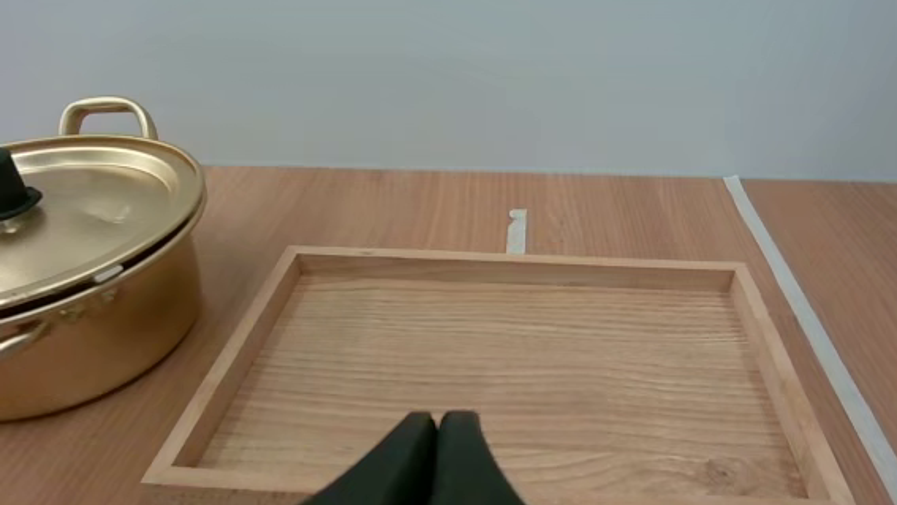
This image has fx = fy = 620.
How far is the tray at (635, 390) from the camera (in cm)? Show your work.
Actual size ~ 25.7 cm
Opposite edges: (202, 383), (812, 412)
Size in the image = sqrt((812 - 202)**2 + (412 - 383)**2) = 611 px
Distance = focal length * actual size / size in the image = 620 * 25.7 / 611 = 26.1 cm
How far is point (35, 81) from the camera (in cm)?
45.0
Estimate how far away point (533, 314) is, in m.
0.326
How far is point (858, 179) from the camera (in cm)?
46.9
